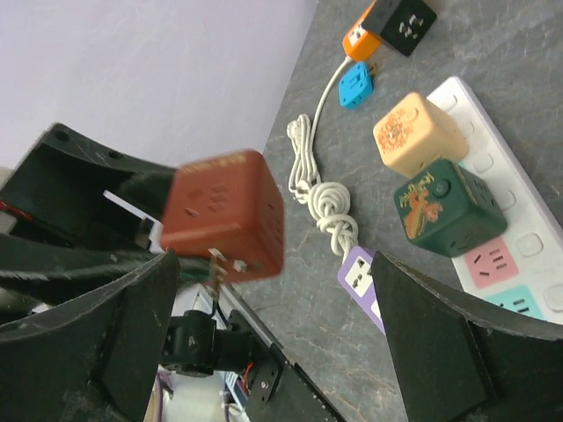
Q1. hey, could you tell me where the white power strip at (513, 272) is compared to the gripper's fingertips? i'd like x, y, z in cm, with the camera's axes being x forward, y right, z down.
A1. (10.5, 17.6, 2.5)

